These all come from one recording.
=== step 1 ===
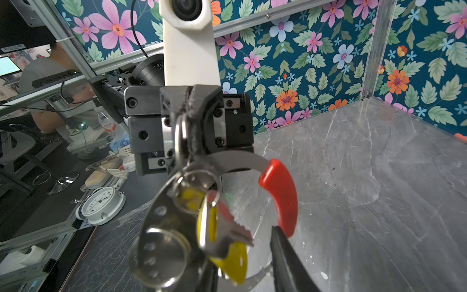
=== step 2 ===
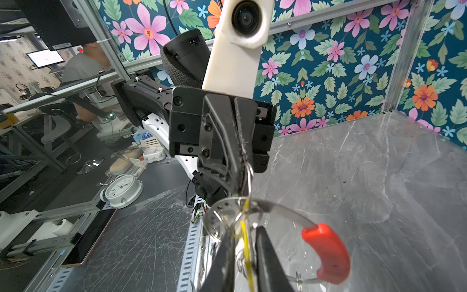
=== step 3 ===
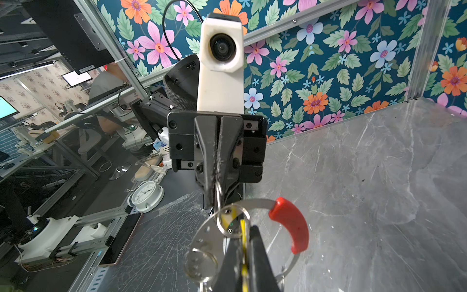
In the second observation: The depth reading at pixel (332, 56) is 0.627 meters.
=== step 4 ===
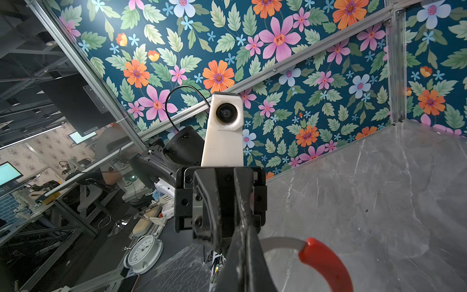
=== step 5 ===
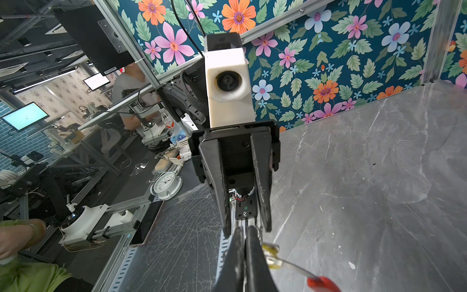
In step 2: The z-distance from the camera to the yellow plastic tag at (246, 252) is 0.082 meters.
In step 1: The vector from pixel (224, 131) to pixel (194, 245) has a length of 0.083 meters.
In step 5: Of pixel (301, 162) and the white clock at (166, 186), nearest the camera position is pixel (301, 162).
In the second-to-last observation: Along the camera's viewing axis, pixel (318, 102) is 0.683 meters out.
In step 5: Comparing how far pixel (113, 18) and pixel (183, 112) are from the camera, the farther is pixel (113, 18).
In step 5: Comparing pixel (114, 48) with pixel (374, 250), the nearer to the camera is pixel (374, 250).
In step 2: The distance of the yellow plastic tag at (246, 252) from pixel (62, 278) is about 0.691 meters.
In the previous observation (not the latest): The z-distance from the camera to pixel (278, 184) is 0.675 meters.
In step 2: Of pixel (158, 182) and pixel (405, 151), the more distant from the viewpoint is pixel (158, 182).
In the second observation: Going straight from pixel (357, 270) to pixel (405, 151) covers 0.407 meters.
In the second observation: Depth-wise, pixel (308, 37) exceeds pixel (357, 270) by 0.251 meters.
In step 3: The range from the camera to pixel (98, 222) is 0.680 meters.
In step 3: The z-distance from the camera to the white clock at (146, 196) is 0.642 meters.
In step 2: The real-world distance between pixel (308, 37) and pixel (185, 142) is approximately 0.621 meters.
